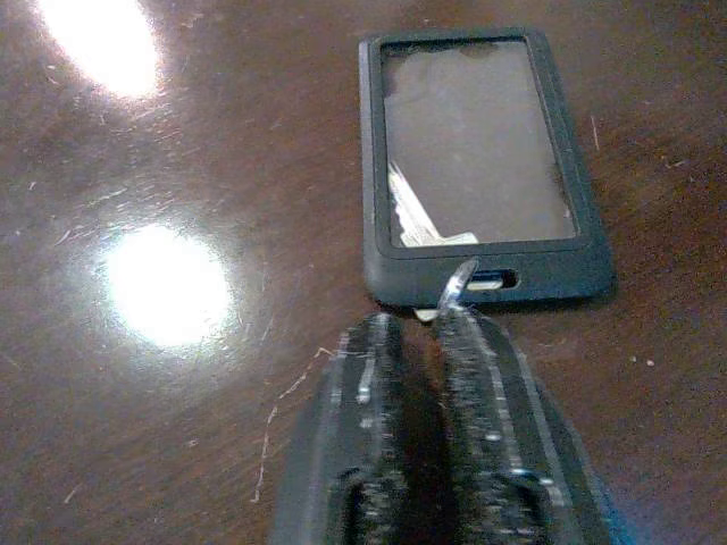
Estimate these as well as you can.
point (241, 57) distance to camera: 6.5 inches
point (678, 231)–point (292, 135) distance: 4.6 inches
point (678, 231) z distance from camera: 4.9 inches
point (292, 135) observed depth: 5.8 inches
measured distance point (510, 527) to point (74, 203): 5.8 inches
farther one between point (510, 527) and point (28, 19): Point (28, 19)
